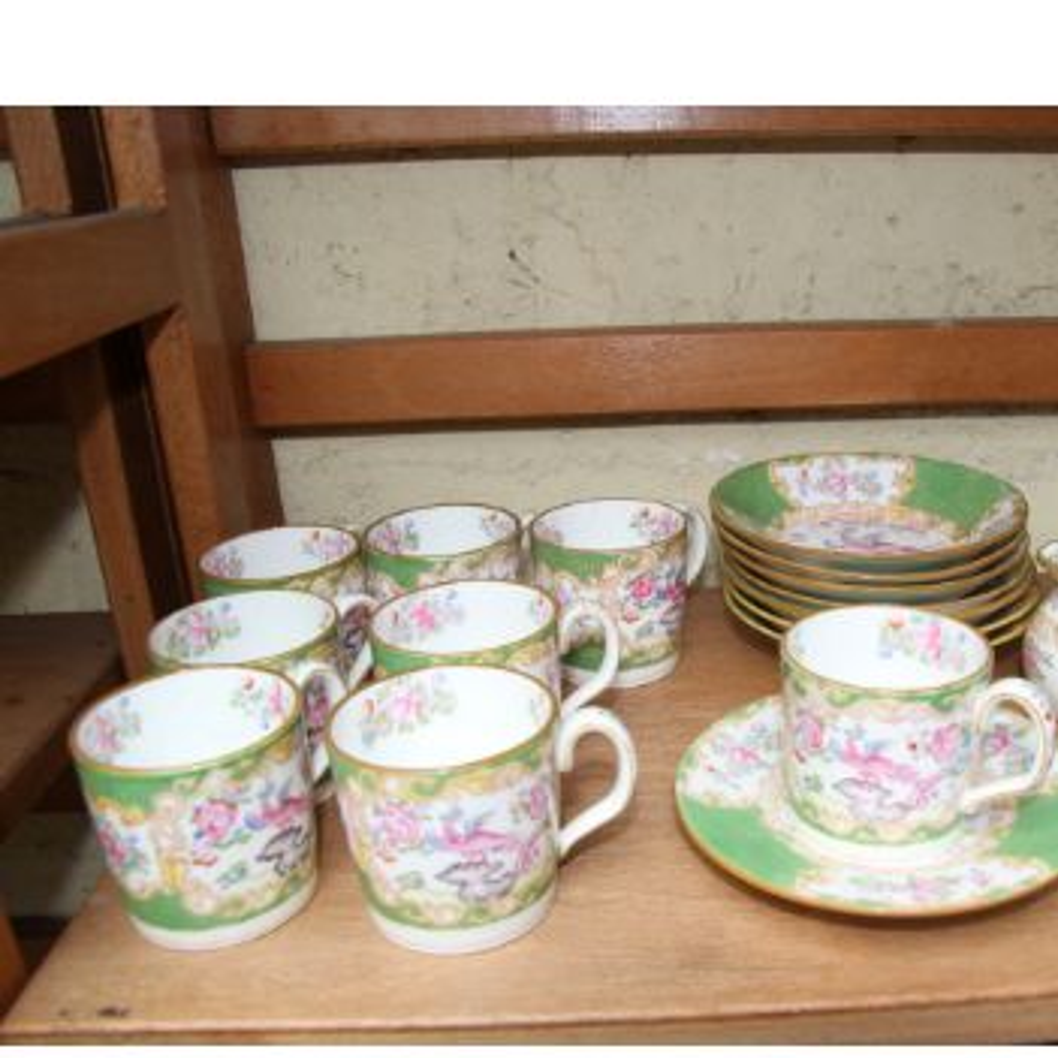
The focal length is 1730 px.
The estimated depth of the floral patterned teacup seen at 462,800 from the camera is 44.2 centimetres.
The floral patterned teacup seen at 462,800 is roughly 7.6 centimetres across.
